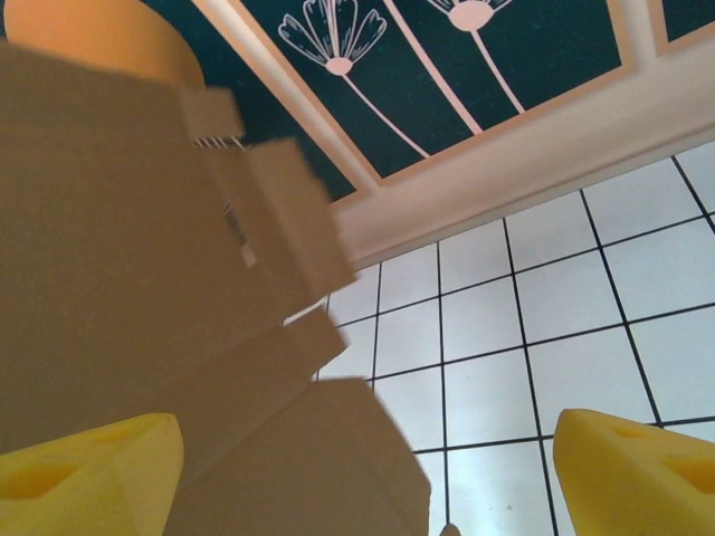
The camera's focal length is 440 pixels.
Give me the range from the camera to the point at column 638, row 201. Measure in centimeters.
Maybe 49.6 cm.
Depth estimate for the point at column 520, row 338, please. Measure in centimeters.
Depth: 49.0 cm.
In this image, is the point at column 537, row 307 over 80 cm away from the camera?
No
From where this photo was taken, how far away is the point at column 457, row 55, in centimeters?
47.9 cm from the camera.
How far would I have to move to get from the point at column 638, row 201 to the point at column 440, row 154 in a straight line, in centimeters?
It's about 23.7 cm.
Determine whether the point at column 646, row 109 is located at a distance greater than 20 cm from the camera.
Yes
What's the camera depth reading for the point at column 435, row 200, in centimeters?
Maybe 64.1 cm.
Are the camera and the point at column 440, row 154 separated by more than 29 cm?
Yes
